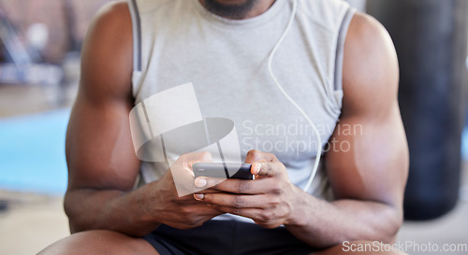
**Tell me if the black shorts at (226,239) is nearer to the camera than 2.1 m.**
Yes

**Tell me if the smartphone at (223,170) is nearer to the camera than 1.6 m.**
Yes

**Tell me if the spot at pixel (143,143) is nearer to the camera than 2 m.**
Yes

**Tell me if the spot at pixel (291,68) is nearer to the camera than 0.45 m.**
No

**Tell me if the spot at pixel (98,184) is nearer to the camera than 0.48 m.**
No

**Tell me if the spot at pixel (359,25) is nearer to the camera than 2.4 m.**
Yes

